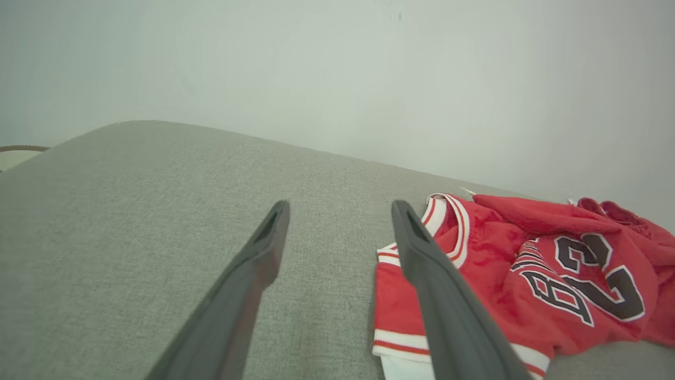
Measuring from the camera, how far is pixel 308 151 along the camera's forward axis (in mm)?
407

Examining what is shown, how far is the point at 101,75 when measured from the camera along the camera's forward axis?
49.2 centimetres

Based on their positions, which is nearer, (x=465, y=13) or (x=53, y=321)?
(x=53, y=321)

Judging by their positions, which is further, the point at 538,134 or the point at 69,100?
the point at 538,134

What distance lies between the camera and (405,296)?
0.615ft

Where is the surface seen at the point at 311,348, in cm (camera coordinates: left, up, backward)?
(1.3, -10.1, -15.6)

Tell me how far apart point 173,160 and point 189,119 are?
0.30m

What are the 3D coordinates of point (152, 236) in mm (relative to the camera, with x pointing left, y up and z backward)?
(137, -40, -193)

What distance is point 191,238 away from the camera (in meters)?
0.20

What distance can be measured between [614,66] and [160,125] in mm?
919

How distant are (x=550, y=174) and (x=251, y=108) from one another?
762 mm

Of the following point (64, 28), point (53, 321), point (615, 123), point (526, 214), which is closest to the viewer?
point (53, 321)

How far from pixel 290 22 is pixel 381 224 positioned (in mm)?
417

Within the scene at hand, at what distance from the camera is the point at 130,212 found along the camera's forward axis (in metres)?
0.21

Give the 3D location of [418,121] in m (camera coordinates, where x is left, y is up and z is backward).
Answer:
(-0.189, 0.140, -0.572)

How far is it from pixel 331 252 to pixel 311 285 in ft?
0.12

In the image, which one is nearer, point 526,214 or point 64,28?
point 526,214

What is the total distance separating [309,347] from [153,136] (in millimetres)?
331

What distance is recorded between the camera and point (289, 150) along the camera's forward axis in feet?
1.29

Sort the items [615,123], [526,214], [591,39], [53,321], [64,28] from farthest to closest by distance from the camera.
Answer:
[615,123] > [591,39] > [64,28] > [526,214] > [53,321]

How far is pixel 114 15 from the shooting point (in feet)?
1.47

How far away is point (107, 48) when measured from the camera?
47.1 centimetres

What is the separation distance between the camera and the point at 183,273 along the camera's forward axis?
0.17m
